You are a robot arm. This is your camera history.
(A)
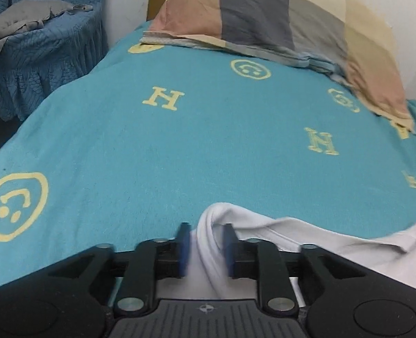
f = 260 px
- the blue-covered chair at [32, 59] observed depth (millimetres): 405
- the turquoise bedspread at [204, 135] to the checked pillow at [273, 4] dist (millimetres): 400
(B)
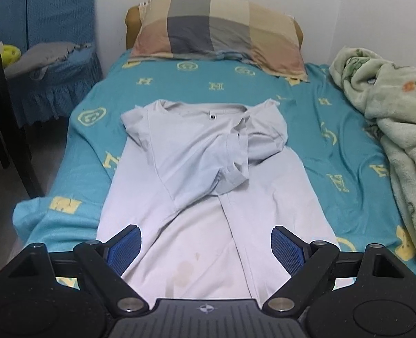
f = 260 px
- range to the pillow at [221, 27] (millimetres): 906
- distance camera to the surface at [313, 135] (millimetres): 562
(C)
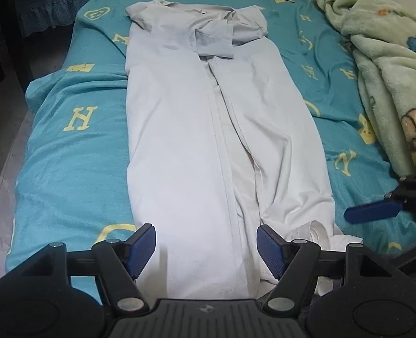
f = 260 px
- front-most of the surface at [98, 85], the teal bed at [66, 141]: teal bed at [66, 141]
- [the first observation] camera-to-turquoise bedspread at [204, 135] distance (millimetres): 214
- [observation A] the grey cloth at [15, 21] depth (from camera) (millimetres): 339
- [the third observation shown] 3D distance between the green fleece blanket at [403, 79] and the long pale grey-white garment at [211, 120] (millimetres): 396
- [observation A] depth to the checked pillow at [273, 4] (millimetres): 433
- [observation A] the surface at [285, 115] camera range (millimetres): 266
